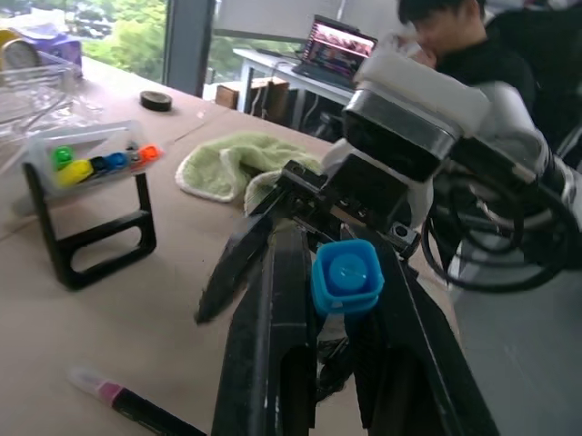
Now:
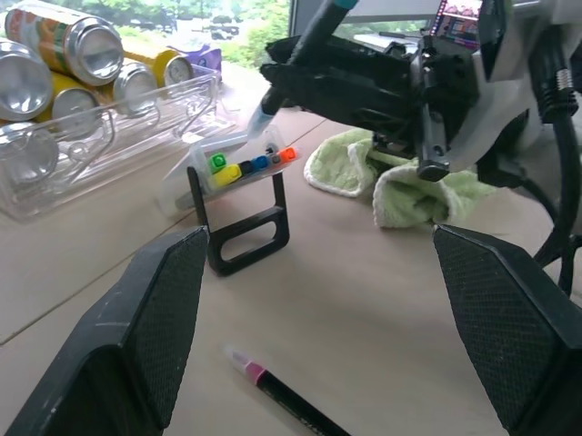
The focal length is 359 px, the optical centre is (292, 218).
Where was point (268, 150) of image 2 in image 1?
[129, 149]
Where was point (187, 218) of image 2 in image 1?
[30, 226]
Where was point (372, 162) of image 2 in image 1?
[246, 168]
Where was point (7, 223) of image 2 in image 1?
out of view
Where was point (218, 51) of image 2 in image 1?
[77, 43]
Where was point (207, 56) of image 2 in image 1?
[63, 47]
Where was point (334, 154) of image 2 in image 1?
[207, 160]
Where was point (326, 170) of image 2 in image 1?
[199, 175]
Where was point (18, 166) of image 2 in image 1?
out of view
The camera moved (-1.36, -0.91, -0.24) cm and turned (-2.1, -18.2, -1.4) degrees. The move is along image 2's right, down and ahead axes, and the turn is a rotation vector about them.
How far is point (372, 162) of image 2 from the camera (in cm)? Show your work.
Match in image 1: (246, 168)
Lens distortion: small
With the camera's turn undone = (246, 168) rotated by (2.1, 18.2, 1.4) degrees = (363, 154)
Parallax in x = 363 - 372 = -9 px, too small to triangulate
Depth ≈ 42.1 cm
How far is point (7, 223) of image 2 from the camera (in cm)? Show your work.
Match in image 1: out of view, so can't triangulate
Depth ≈ 30.0 cm
